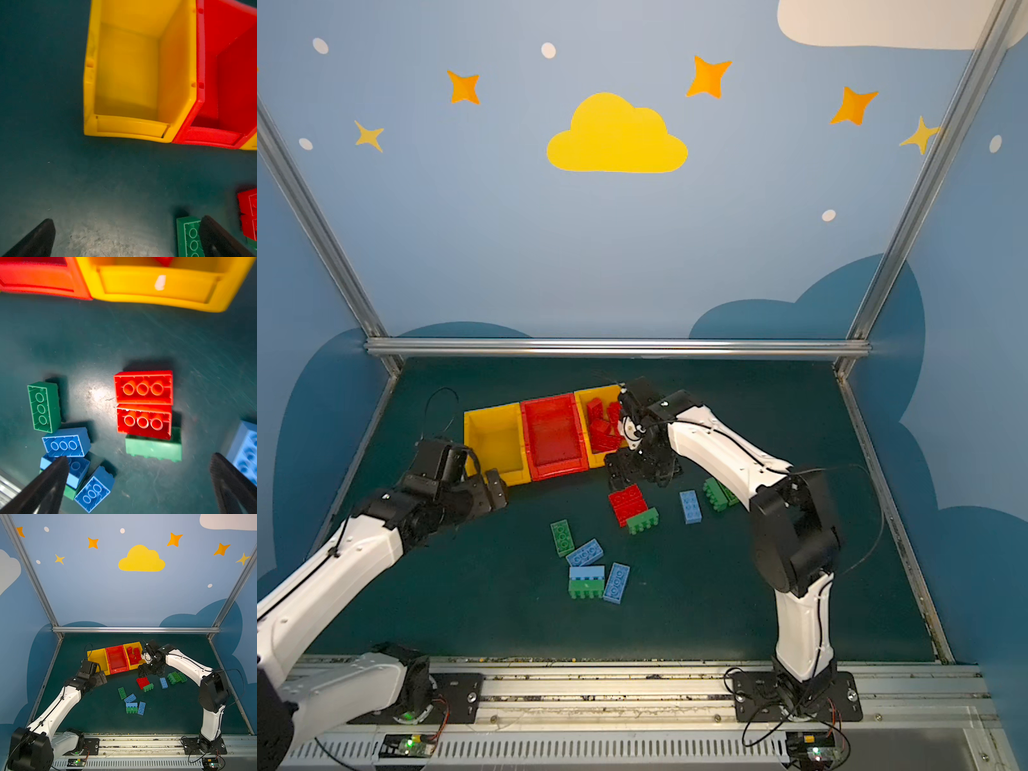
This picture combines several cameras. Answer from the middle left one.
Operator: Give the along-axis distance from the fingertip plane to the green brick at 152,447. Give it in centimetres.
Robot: 5.7 centimetres
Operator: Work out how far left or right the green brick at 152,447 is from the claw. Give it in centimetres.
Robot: 2.3 centimetres to the right
